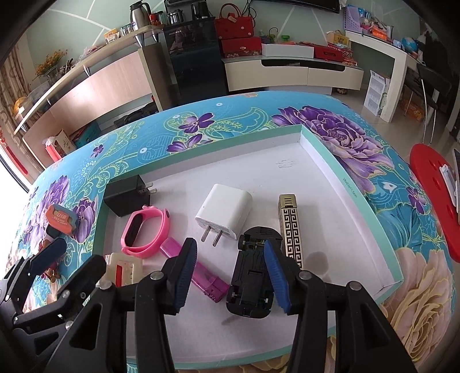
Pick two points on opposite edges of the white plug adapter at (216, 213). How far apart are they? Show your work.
Actual size ≈ 4.2 cm
Edges: (201, 207), (242, 224)
Size in the image = sqrt((242 - 201)^2 + (224 - 207)^2) = 44 px
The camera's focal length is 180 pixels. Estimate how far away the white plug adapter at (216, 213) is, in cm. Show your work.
Distance from the camera = focal length * actual size / size in the image = 180 * 4.2 / 44 = 17.2 cm
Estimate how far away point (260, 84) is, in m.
1.10
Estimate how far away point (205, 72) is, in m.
0.95
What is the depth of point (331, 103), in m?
0.31
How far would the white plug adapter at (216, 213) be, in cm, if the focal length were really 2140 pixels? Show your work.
Distance from the camera = focal length * actual size / size in the image = 2140 * 4.2 / 44 = 204.3 cm
